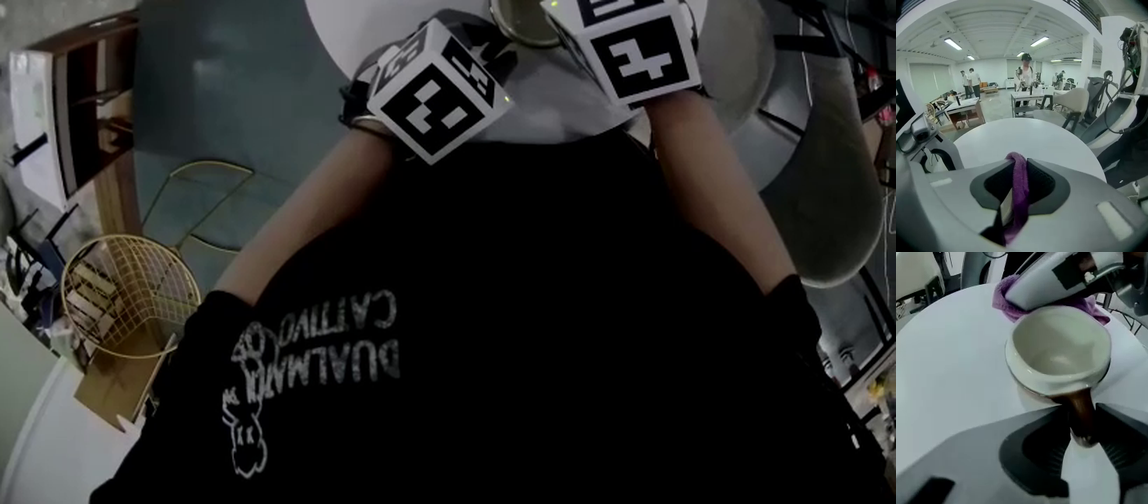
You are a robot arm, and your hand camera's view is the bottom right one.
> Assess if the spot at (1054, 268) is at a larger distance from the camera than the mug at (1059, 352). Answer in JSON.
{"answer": false}
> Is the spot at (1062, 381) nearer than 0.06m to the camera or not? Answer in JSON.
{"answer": false}
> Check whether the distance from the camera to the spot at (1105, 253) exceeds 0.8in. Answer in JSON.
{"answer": true}
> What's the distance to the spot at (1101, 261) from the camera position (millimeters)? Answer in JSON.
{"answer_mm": 46}
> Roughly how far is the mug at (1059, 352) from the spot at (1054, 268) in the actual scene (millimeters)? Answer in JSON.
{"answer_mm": 73}
